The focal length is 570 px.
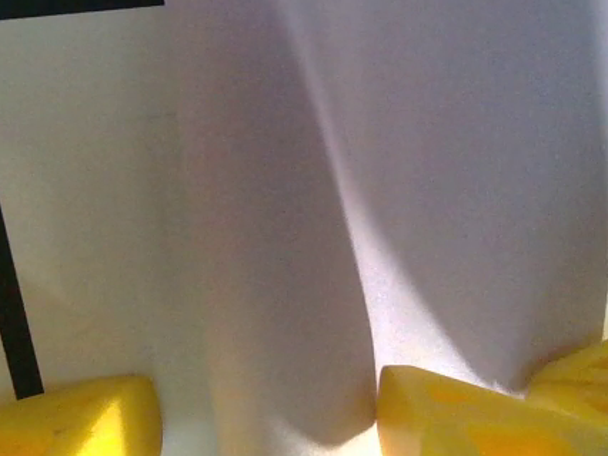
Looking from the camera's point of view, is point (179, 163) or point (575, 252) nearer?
point (179, 163)

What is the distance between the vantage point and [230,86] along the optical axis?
0.262 feet

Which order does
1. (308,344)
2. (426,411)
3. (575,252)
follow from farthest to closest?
(575,252)
(308,344)
(426,411)

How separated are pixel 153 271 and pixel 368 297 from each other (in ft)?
0.129

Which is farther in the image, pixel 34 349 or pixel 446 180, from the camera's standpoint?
pixel 446 180

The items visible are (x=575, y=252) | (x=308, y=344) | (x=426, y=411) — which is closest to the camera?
(x=426, y=411)

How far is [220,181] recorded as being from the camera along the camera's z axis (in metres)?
0.084

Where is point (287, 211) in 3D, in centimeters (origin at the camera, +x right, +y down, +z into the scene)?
(-0.3, -0.3, 9.1)

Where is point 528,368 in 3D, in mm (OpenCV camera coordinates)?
(47, 30, 127)

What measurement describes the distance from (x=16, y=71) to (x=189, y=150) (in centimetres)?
2.5

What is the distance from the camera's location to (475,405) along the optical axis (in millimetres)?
80

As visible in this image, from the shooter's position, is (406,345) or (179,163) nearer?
(179,163)

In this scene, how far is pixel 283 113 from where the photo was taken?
0.085 m

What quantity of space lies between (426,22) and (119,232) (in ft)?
0.191

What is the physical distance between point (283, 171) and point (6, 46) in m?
0.043

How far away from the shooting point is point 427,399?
0.081 metres

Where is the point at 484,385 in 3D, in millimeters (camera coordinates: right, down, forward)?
(37, 32, 123)

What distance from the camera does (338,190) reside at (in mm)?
93

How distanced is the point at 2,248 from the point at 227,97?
0.038 m

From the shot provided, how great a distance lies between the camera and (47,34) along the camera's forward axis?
2.67 inches

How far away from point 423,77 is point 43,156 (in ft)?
0.197

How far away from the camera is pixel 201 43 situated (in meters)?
0.076

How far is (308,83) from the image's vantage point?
8.5cm
